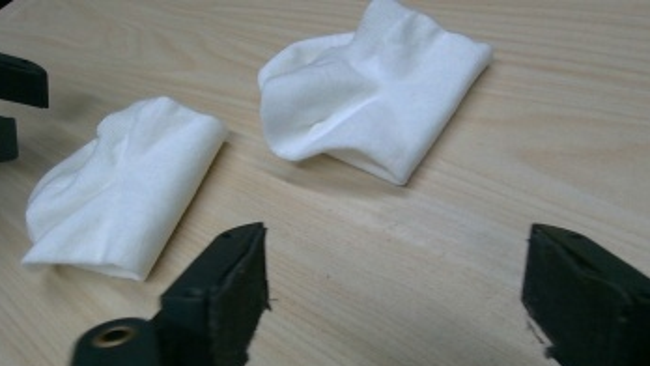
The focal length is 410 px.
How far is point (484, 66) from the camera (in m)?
0.183
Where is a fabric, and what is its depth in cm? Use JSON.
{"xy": [111, 198], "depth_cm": 17.3}
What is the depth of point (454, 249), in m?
0.145
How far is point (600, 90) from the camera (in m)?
0.169
